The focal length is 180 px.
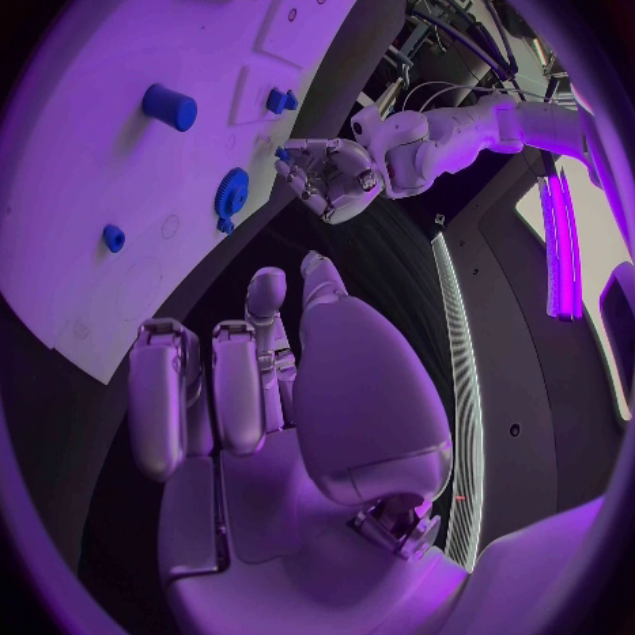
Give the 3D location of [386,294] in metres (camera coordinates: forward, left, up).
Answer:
(1.228, -0.485, 0.130)

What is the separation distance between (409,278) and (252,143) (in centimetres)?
175.3

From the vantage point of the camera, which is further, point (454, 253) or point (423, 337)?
point (454, 253)

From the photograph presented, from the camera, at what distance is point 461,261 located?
7.990 ft

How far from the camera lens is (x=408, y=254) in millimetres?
1867

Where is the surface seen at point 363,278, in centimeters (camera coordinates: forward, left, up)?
(111.1, -28.8, 19.7)

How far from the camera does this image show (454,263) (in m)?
2.58

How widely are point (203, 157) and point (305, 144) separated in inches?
5.40

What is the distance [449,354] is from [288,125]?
7.041 feet

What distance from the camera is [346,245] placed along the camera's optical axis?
111.6cm

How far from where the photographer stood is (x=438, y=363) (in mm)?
1425

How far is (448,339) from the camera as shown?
71.12 inches

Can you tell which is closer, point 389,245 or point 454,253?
point 389,245

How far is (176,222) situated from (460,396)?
2.08 metres

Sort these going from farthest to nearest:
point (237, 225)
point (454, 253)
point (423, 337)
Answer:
point (454, 253)
point (423, 337)
point (237, 225)

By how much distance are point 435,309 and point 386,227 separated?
0.92 m

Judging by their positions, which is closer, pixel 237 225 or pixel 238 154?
pixel 238 154

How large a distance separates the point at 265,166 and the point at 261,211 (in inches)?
4.76

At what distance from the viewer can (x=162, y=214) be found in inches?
4.89

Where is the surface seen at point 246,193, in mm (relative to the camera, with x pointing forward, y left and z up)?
(226, 100, 141)

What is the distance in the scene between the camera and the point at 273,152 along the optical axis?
0.26 meters

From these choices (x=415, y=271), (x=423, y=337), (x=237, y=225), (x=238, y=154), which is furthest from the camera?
(x=415, y=271)

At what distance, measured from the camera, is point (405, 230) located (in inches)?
87.22
